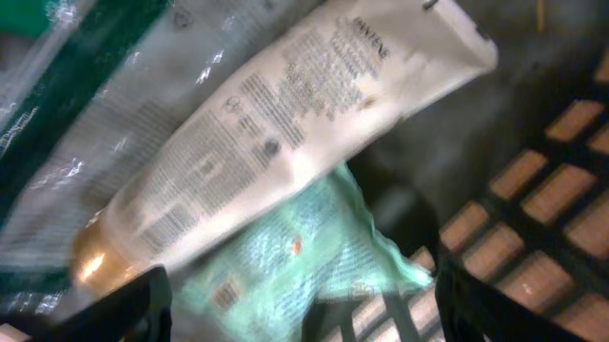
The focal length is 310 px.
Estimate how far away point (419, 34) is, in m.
0.133
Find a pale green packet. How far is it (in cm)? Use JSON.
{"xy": [311, 255], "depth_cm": 16.5}
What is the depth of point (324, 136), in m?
0.141
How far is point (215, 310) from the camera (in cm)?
18.4
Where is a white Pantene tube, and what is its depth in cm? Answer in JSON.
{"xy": [377, 55], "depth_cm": 13.4}
